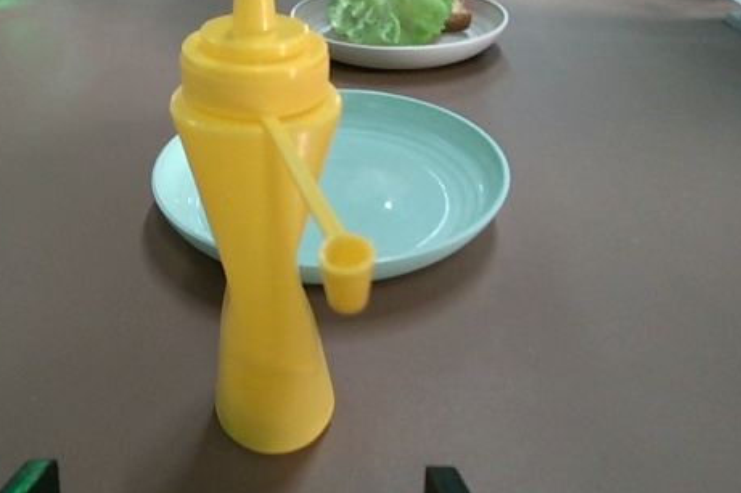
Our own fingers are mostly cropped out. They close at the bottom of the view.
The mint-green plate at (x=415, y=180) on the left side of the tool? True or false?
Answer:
false
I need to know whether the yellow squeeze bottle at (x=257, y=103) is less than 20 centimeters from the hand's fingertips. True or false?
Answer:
true
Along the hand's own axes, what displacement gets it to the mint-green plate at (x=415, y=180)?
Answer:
right: 8.8 centimeters, up: 7.8 centimeters, forward: 21.7 centimeters
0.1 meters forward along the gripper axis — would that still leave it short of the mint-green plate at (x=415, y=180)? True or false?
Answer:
true
